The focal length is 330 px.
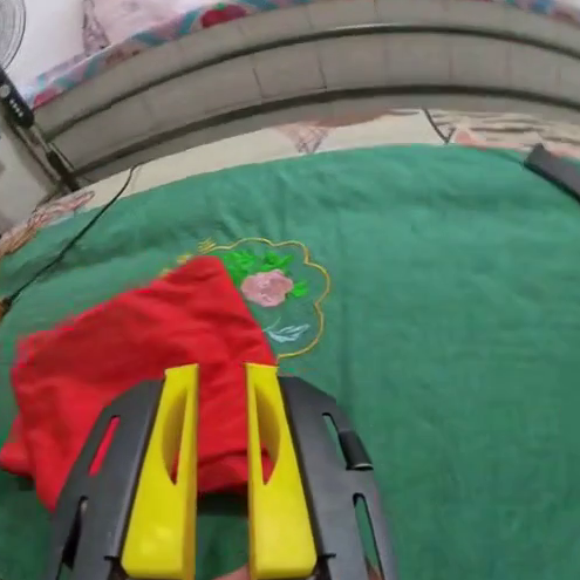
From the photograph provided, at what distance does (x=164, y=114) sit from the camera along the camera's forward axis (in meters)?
1.183

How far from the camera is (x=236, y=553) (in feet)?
0.642

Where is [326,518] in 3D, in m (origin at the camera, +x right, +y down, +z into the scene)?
(0.010, 0.048, 0.060)

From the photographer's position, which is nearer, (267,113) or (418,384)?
(418,384)

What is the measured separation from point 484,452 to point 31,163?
1.874 metres

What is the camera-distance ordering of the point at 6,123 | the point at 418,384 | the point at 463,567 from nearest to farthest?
the point at 463,567 → the point at 418,384 → the point at 6,123

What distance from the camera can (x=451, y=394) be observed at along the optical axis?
0.858ft

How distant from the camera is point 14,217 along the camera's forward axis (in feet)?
3.748

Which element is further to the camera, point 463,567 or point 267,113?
point 267,113

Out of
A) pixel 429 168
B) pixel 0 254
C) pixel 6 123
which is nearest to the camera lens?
pixel 429 168

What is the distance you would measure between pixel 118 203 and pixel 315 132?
1.462 ft

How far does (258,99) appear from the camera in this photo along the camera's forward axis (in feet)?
3.775

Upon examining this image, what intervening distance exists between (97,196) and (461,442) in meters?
0.916

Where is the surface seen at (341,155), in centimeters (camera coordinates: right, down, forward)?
(9.2, -23.3, 56.2)

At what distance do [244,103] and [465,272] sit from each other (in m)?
1.108

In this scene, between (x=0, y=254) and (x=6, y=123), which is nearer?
(x=0, y=254)

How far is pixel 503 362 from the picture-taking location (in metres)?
0.272

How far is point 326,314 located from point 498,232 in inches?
10.12

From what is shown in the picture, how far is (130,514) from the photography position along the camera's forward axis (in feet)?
0.177

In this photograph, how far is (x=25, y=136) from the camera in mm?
1179

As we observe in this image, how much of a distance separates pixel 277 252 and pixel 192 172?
0.372 meters

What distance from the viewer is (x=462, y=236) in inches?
15.53

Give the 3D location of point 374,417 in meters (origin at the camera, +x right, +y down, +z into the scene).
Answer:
(0.074, 0.102, 0.259)
